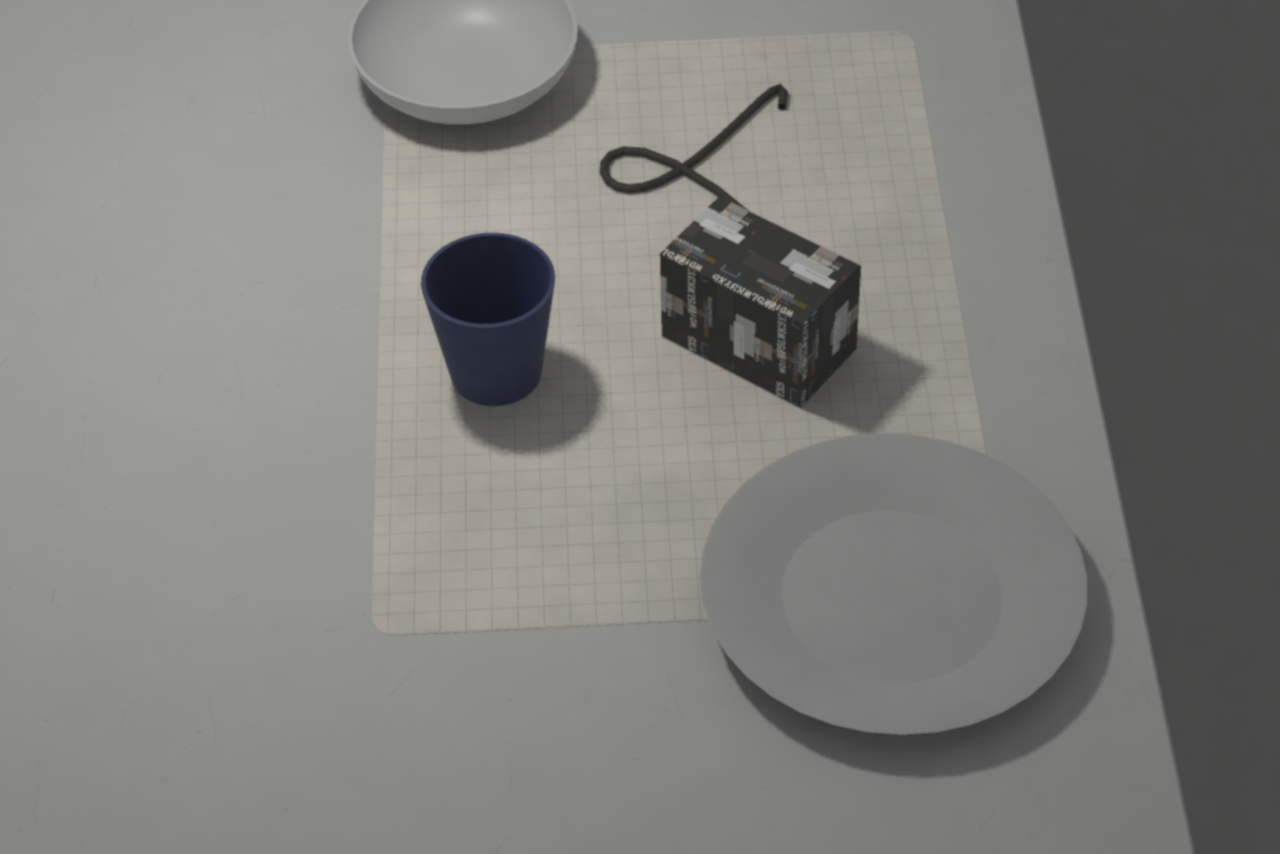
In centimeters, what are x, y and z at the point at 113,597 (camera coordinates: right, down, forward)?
(-33.0, 10.7, 170.6)

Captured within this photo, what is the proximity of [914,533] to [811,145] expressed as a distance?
0.37 meters

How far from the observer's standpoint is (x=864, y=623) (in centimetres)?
167.4

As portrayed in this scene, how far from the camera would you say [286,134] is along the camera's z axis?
1.99m

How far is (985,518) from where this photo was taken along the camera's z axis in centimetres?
172.2

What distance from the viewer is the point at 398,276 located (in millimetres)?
1892

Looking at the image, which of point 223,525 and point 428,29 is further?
point 428,29

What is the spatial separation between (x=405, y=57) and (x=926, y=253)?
431 mm

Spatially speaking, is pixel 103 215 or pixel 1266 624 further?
pixel 1266 624

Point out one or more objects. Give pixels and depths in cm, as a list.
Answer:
- plate (893, 583): 169.5 cm
- bowl (462, 54): 204.4 cm

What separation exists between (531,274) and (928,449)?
28.6cm

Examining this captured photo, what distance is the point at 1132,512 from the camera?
2.54 meters

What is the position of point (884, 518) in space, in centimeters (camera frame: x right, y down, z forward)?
(15.6, 5.8, 173.1)

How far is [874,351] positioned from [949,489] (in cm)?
14.0

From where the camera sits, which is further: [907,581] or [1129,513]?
[1129,513]

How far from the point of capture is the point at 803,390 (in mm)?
1790

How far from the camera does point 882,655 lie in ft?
5.44

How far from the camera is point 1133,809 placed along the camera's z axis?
5.198 ft
